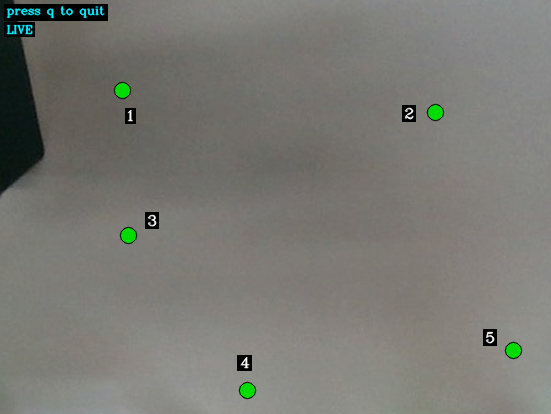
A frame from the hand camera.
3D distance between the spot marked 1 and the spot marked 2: 30.1 cm.
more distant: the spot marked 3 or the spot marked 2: The spot marked 3.
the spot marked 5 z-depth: 63.3 cm.
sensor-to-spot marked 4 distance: 74.1 cm.
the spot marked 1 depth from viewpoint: 60.9 cm.
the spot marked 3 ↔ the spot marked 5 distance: 43.0 cm.
